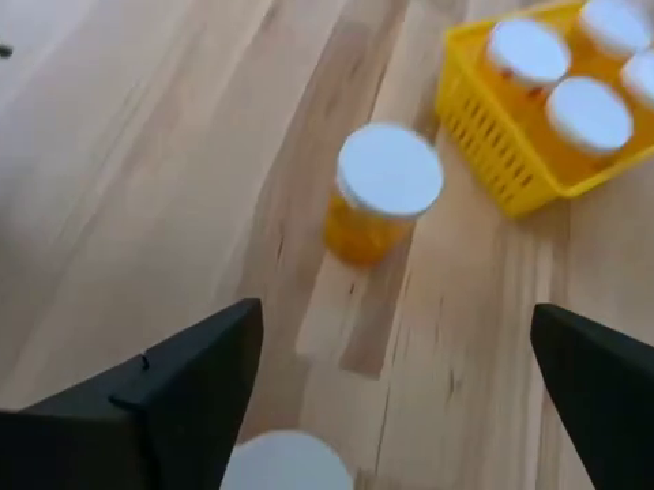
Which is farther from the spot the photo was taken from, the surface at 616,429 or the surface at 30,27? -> I think the surface at 30,27.
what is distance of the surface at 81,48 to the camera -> Estimated at 258mm.
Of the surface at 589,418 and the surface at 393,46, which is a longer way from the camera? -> The surface at 393,46 is the farther one.
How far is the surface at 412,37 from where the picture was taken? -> Looks like 312mm.
